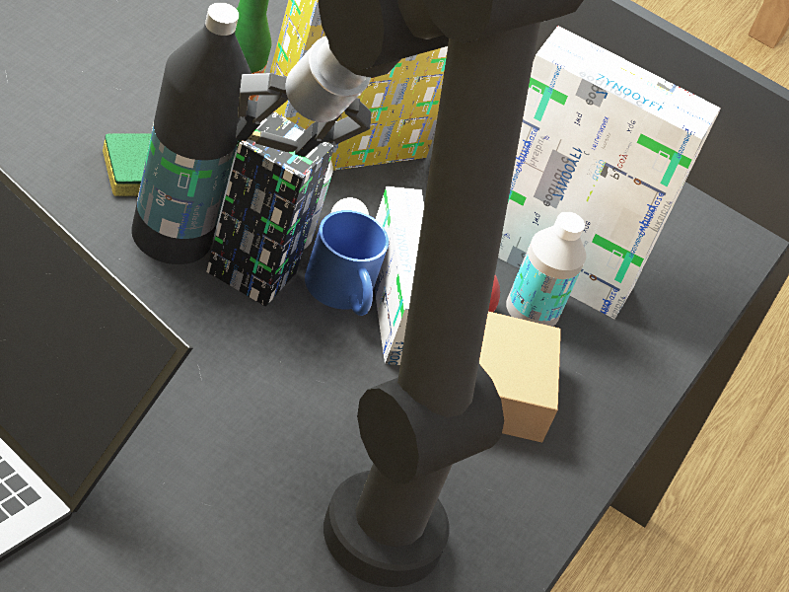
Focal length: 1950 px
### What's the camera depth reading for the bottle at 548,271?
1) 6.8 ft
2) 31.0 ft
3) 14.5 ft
1

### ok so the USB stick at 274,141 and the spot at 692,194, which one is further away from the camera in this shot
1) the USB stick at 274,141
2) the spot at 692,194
2

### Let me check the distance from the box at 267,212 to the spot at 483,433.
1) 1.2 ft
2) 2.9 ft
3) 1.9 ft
1

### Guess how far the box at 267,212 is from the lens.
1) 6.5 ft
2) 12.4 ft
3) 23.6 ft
1

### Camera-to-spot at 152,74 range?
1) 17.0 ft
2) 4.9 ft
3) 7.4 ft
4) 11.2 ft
3

